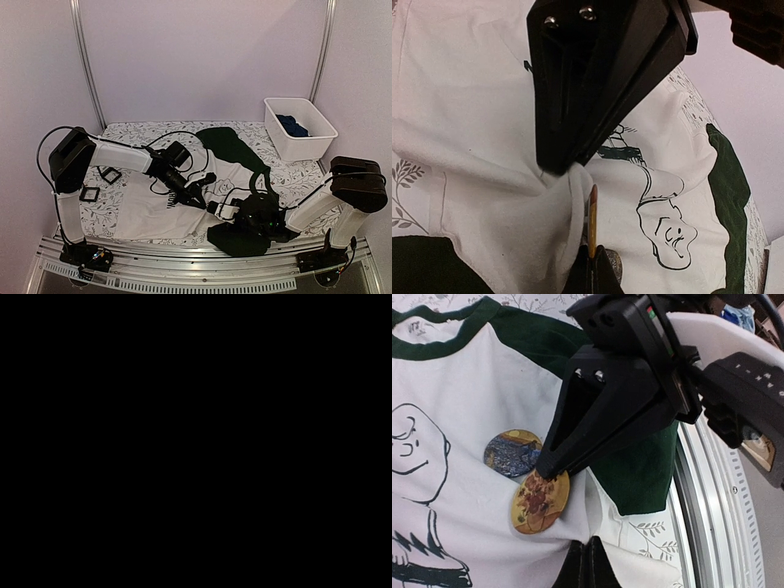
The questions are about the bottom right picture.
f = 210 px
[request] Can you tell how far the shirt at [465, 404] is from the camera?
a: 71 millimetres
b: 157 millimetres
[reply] b
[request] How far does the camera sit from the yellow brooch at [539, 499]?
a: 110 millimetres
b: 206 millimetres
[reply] a
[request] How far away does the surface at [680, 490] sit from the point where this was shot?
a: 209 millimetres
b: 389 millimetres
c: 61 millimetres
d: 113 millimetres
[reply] a
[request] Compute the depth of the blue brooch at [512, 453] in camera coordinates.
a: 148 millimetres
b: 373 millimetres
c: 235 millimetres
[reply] a
